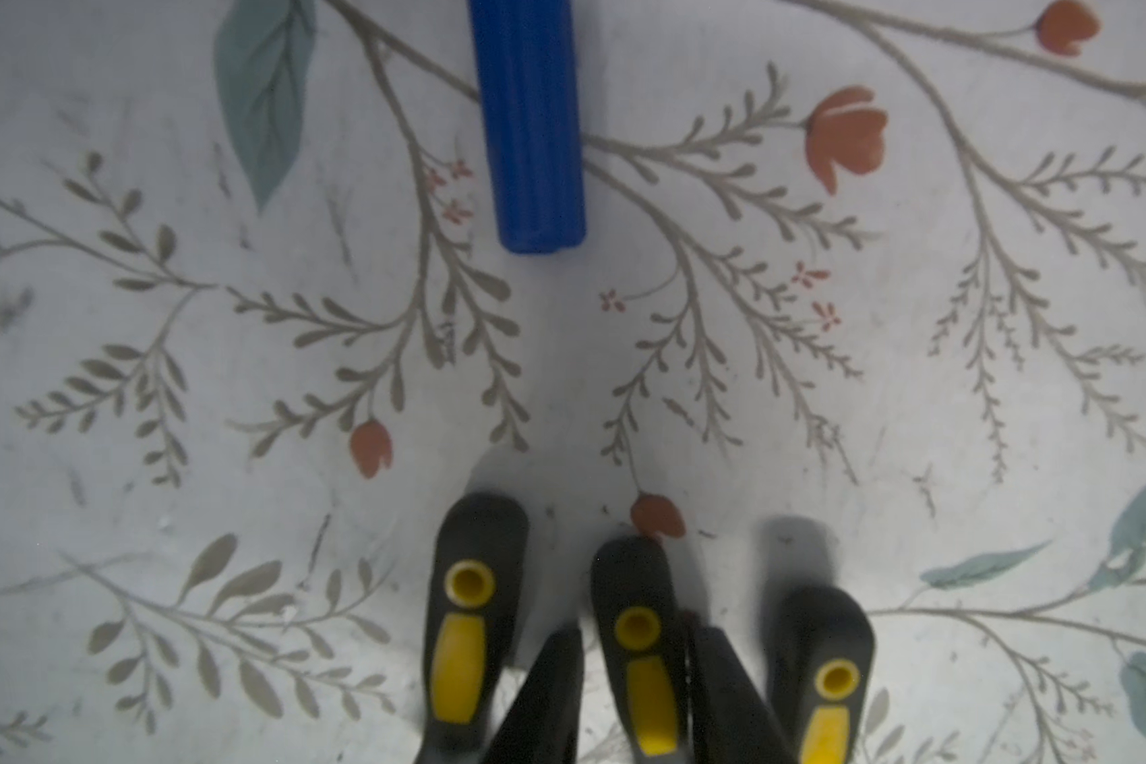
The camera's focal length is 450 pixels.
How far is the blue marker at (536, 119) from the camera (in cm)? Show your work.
True size ≈ 1.4 cm
Edge pixels: (484, 124), (579, 116)
Size in pixels = √((579 − 484)² + (124 − 116)²) = 95 px
Depth = focal length × true size / size in pixels = 450 × 1.4 / 95 = 6.6 cm
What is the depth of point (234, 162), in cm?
7.5
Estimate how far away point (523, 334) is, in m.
0.083
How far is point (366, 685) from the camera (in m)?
0.094
